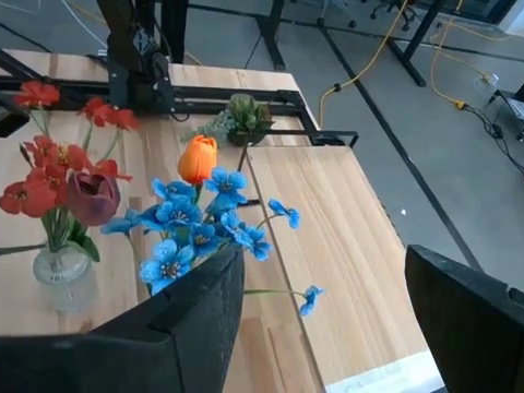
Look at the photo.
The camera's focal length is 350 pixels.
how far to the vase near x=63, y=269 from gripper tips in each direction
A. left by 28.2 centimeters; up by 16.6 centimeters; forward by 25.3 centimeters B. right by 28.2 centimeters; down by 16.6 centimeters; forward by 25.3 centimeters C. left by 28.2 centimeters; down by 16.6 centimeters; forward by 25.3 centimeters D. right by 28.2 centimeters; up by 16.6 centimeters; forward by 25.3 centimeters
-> C. left by 28.2 centimeters; down by 16.6 centimeters; forward by 25.3 centimeters
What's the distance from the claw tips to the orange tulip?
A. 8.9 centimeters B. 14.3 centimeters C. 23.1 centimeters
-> C. 23.1 centimeters
